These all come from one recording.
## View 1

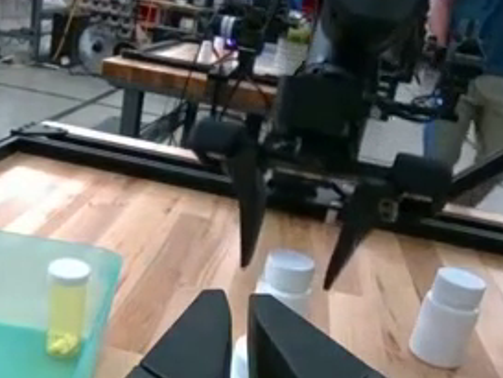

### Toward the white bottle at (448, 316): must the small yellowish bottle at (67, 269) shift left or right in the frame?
right

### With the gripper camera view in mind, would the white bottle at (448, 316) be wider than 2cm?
yes

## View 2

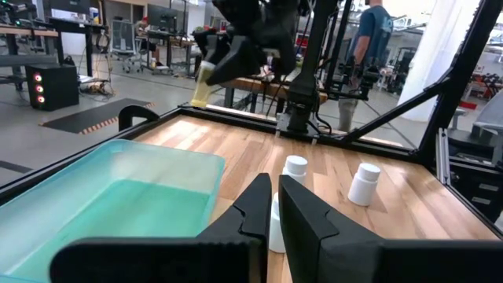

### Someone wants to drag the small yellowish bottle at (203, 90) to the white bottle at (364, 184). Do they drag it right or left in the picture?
right

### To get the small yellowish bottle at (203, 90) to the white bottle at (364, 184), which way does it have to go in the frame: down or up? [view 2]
down

